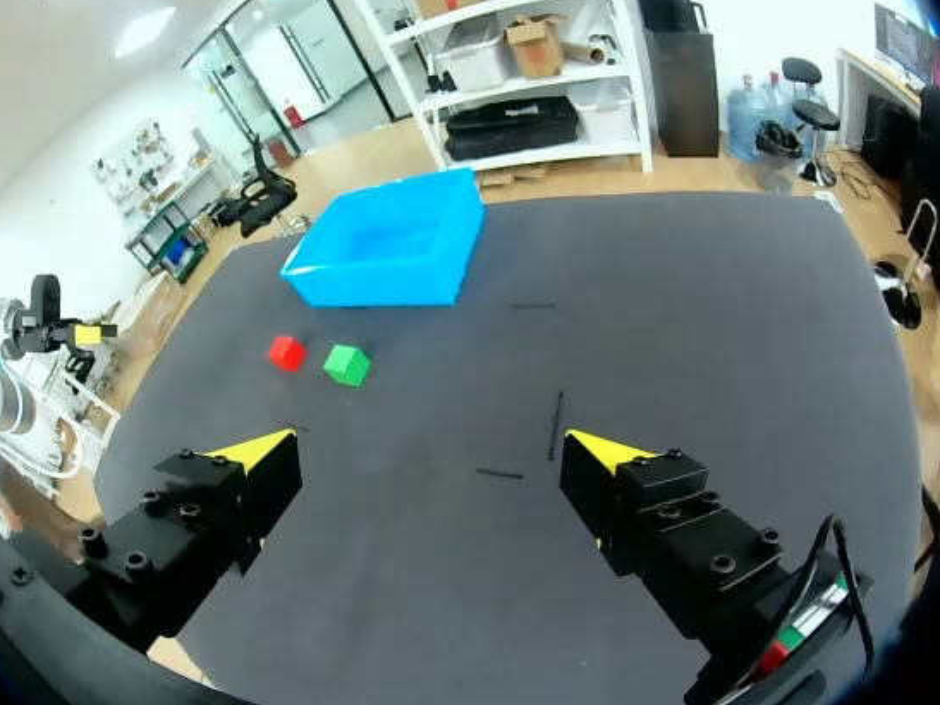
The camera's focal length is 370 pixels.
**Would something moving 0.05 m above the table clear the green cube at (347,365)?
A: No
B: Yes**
B

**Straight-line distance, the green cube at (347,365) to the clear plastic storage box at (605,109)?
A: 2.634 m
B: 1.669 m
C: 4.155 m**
B

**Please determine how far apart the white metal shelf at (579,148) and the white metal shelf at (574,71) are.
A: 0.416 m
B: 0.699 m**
A

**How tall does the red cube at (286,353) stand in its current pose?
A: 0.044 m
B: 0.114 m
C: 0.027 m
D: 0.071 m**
C

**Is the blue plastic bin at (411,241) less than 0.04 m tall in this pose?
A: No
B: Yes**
A

